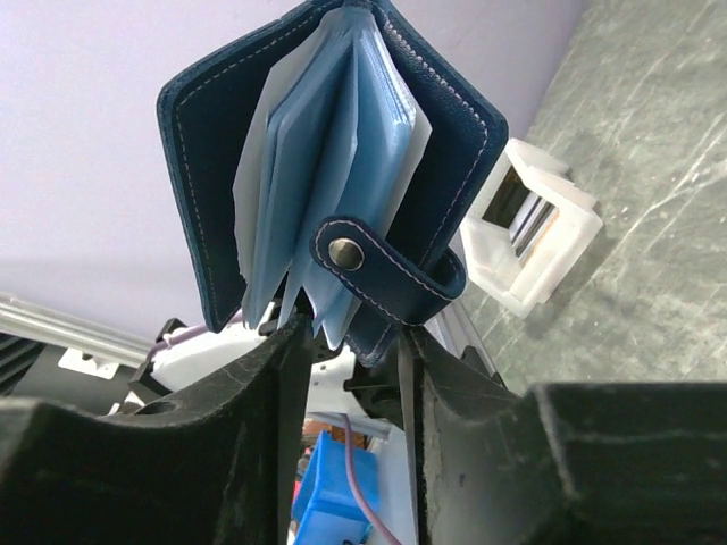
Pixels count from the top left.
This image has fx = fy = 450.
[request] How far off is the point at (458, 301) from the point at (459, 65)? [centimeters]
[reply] 35.5 cm
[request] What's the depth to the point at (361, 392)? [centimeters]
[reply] 44.2 cm
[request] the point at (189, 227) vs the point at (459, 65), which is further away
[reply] The point at (459, 65)
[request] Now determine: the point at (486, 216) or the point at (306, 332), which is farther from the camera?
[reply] The point at (486, 216)
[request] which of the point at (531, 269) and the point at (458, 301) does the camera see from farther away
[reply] The point at (458, 301)
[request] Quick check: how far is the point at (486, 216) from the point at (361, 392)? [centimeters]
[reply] 27.2 cm
